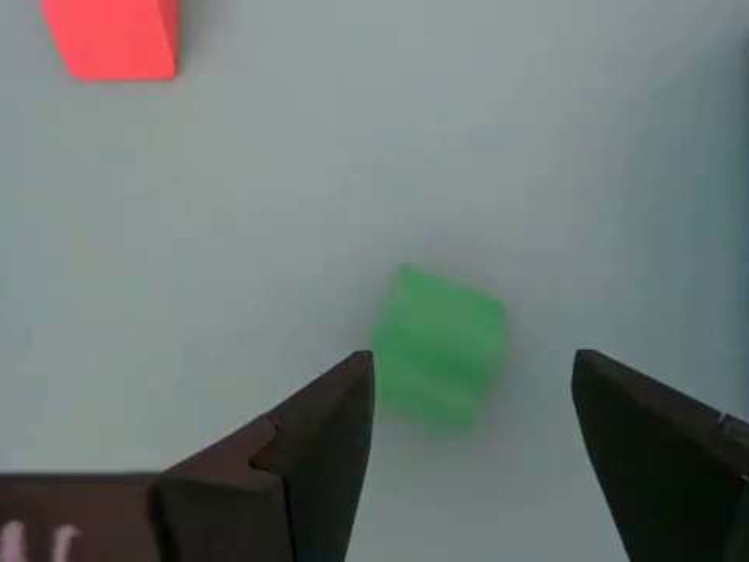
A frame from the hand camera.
Operator: Would a person carrying the small green block near (439, 347) over to the red block near (110, 36) have to move it toward the right or the left side of the photo?
Robot: left
Operator: The red block near (110, 36) is the goal: which vertical direction on screen gets the small green block near (439, 347) there?
Robot: up
